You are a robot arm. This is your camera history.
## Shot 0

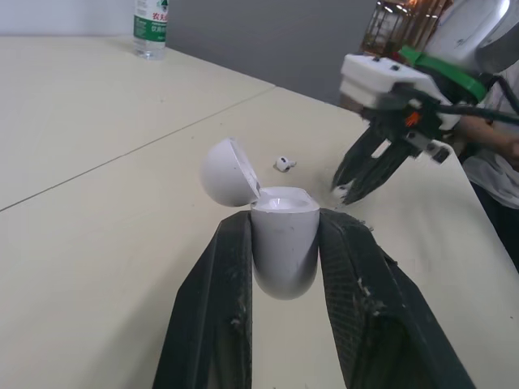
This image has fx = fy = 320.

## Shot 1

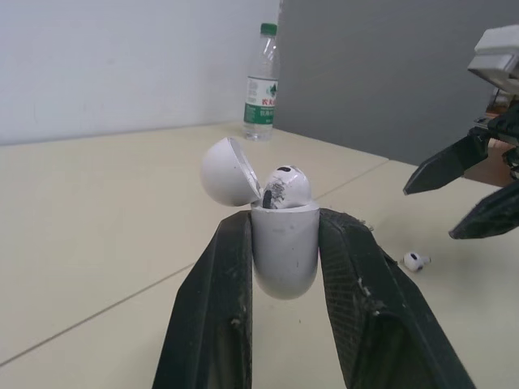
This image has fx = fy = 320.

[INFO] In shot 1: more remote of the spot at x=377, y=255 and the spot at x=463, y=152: the spot at x=463, y=152
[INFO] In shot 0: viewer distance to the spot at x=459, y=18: 0.240 m
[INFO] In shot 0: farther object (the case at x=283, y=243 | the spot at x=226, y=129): the spot at x=226, y=129
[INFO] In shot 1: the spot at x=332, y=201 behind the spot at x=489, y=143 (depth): 0.162 m
